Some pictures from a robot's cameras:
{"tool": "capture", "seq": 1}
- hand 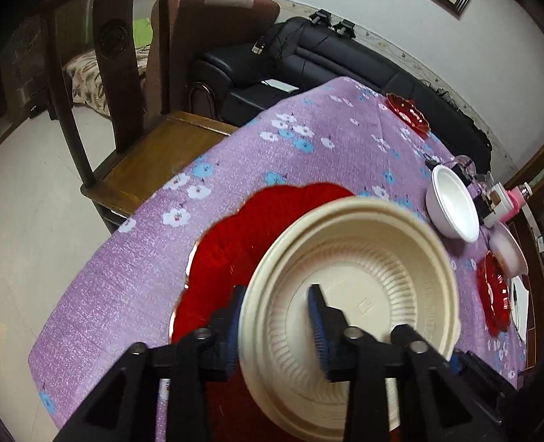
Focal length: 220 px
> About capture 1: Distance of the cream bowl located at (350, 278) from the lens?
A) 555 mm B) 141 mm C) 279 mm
B) 141 mm
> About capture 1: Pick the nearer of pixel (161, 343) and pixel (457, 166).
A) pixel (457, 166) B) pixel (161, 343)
B) pixel (161, 343)
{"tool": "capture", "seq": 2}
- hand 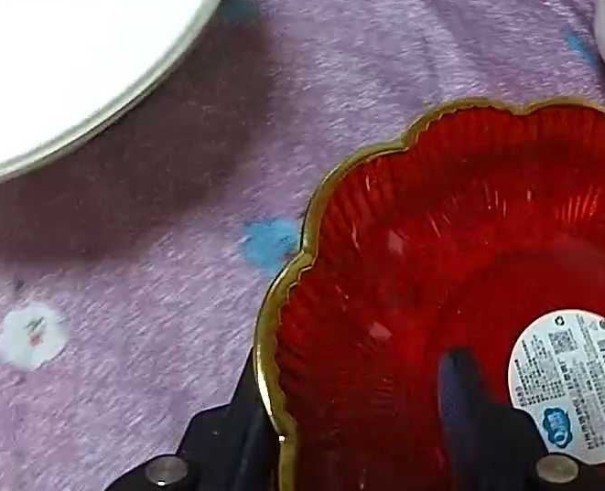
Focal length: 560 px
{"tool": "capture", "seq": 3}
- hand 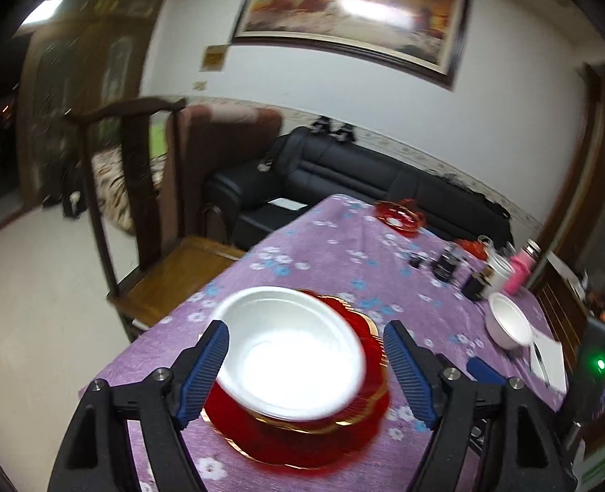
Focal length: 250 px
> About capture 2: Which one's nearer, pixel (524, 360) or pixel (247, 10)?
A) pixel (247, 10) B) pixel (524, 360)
B) pixel (524, 360)
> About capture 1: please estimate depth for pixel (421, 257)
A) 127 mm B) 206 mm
A) 127 mm
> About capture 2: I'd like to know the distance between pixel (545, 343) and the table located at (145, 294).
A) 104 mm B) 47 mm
A) 104 mm
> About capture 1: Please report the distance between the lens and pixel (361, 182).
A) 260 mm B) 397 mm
A) 260 mm
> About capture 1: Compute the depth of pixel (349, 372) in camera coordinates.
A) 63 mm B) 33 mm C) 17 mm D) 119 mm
A) 63 mm
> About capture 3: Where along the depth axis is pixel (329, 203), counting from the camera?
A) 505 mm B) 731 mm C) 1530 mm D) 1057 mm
B) 731 mm
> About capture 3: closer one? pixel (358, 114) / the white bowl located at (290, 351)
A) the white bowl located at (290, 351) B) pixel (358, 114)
A) the white bowl located at (290, 351)
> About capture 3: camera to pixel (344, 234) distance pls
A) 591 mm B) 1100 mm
A) 591 mm
